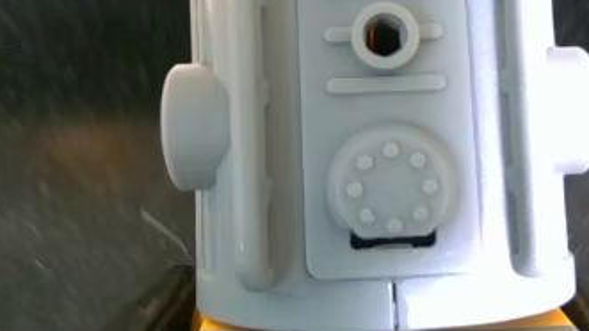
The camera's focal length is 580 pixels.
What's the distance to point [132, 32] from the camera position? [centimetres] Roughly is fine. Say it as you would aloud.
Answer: twenty-five centimetres
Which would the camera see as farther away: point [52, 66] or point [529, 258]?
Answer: point [52, 66]
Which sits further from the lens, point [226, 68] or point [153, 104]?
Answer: point [153, 104]
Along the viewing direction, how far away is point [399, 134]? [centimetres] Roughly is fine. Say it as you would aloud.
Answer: seven centimetres
